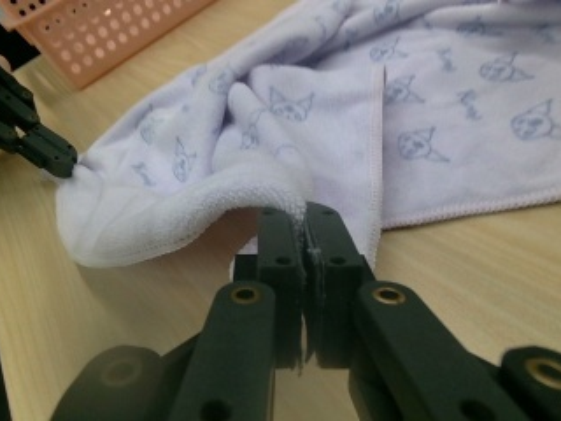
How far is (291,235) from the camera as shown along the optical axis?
9.2cm

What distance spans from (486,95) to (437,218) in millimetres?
92

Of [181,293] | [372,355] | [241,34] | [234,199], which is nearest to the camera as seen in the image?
[372,355]

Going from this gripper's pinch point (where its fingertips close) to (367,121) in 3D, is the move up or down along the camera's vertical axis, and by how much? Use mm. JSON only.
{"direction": "up", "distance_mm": 55}

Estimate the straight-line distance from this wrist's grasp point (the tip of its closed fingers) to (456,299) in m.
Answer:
0.091

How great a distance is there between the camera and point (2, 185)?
32.8 cm

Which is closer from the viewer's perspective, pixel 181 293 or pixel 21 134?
pixel 181 293

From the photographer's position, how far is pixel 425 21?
27.4 cm

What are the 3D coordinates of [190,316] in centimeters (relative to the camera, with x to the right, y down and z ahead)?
(-4.6, 5.4, 19.1)

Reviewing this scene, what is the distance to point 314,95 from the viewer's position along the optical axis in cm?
23.6

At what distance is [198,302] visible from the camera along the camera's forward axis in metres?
0.195

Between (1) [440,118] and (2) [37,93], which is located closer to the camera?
(1) [440,118]

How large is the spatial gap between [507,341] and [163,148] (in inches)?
8.69

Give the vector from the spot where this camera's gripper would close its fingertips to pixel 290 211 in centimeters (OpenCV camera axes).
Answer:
(-0.1, -0.6, 0.3)

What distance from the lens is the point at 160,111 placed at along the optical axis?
0.292m

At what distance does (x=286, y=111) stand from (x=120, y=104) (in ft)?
0.665

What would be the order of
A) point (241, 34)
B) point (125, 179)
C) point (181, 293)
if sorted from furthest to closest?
point (241, 34)
point (125, 179)
point (181, 293)

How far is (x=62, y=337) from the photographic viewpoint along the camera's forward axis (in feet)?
0.671

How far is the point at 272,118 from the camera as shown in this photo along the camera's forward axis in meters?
0.221

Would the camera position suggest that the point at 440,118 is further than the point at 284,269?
Yes

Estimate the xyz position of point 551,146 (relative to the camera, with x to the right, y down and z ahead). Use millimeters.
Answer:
(134, -32, 194)

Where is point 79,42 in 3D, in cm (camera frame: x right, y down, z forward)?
(-20.7, -17.3, 38.0)

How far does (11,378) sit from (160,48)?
0.345 meters

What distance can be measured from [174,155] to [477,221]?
18.1 centimetres

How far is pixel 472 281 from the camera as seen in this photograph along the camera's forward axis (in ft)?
0.542

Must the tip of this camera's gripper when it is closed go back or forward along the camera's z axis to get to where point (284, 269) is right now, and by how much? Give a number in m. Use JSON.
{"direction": "back", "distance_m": 0.035}

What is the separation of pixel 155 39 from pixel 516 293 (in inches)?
16.78
